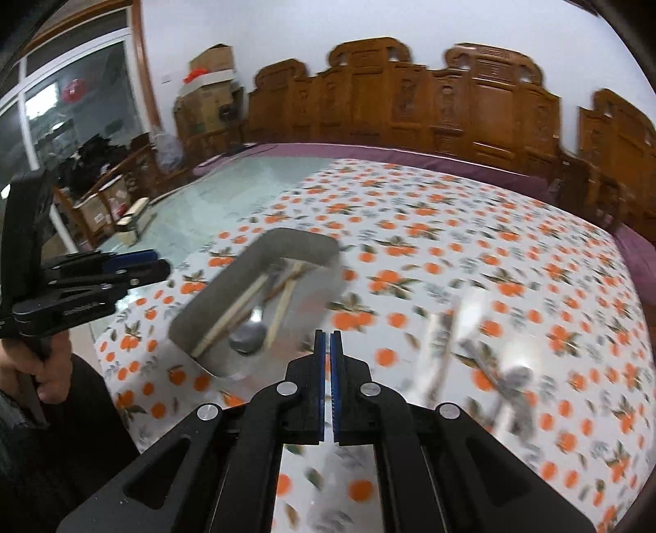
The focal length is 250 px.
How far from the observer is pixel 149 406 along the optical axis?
210 mm

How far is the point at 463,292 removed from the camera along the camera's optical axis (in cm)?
28.3

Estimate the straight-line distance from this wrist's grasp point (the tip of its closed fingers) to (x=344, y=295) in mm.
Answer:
179

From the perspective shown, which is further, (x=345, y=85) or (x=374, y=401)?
(x=345, y=85)

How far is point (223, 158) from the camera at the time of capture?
1450 mm

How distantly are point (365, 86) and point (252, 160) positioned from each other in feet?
2.677

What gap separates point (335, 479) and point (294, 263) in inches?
10.94

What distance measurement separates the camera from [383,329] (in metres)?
0.263

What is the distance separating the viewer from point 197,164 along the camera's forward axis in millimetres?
1569

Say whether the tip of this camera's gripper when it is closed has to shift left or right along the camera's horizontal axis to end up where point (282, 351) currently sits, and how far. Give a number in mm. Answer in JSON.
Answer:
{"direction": "left", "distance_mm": 42}

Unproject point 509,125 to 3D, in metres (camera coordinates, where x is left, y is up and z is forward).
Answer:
(-0.846, 0.698, 0.775)

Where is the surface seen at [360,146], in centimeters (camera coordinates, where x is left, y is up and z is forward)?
(-17.9, 69.1, 121.4)

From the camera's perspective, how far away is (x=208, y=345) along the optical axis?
27.0 cm

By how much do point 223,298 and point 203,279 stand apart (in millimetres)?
98

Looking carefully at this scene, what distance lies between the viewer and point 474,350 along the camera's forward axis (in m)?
0.223

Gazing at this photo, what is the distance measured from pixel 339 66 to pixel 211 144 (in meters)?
1.070

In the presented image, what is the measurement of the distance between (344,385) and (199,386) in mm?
220

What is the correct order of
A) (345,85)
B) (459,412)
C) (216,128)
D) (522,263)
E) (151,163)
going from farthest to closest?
1. (216,128)
2. (345,85)
3. (151,163)
4. (522,263)
5. (459,412)

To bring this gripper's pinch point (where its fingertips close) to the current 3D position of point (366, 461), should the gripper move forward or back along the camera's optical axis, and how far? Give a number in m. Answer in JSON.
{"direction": "forward", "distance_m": 0.035}

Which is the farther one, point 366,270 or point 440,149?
point 440,149

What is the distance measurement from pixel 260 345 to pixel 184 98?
2177mm

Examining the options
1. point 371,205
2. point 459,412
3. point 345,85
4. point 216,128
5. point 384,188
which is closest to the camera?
point 459,412

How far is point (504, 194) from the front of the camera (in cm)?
47.2

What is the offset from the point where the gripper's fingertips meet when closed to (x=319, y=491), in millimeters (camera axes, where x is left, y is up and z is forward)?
(7, -136, 19)

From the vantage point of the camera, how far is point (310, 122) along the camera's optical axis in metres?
1.405

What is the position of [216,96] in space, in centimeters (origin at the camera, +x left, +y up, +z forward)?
(86.1, 140.8, 146.3)

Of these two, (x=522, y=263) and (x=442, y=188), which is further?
(x=442, y=188)
